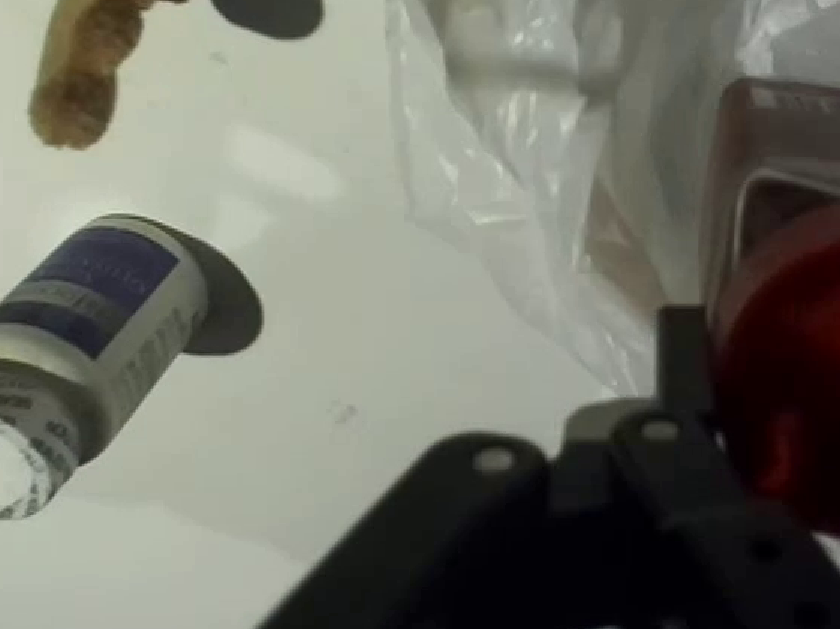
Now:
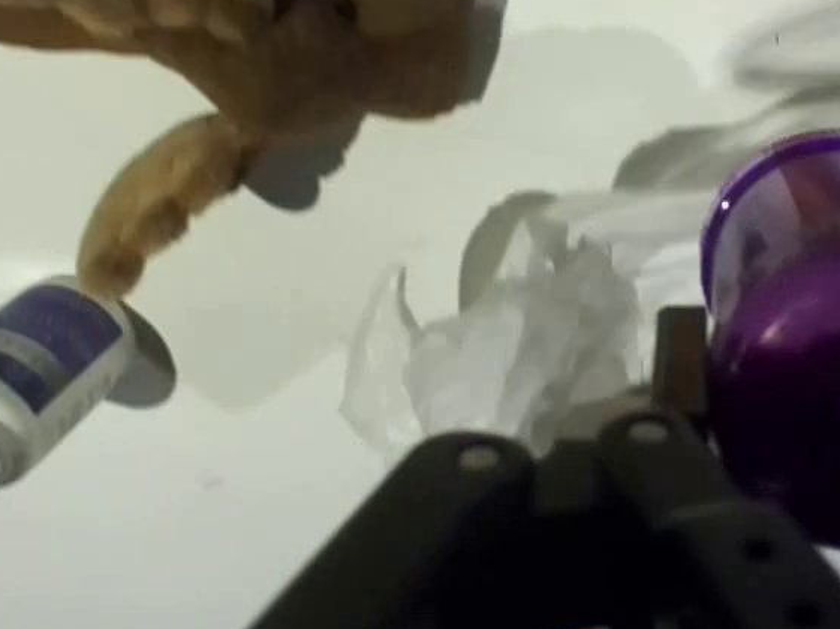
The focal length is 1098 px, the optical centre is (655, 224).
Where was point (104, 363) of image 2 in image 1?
[165, 295]
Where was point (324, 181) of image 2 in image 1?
out of view
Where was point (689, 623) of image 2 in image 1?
on the gripper
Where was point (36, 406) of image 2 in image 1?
[92, 351]
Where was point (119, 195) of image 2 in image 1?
[60, 20]
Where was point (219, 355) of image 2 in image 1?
[295, 256]
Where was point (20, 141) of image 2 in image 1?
out of view
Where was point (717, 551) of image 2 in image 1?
on the gripper
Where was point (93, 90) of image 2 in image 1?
out of view
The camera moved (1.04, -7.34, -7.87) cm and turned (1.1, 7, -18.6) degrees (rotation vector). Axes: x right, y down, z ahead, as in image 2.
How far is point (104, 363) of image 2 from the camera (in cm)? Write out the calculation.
In image 1: (165, 295)
Lens distortion: small
Without the rotation = (165, 295) rotated by (-1.1, -7, 18.6) degrees = (-4, 128)
Parallax in y = 128 - 363 = -235 px
Pixels from centre = 128 - 224 = -96 px
Depth = (focal length * move down - pixels from centre * move ahead) / parallax = (1098 * (-7.34) - (-96) * (-7.87)) / (-235) = (-8059.32 - 755.52) / (-235) = -8814.84 / (-235) = 37.5 cm
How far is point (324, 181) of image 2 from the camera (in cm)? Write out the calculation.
In image 1: out of view, so can't triangulate
Depth by eye ≈ 35.6 cm
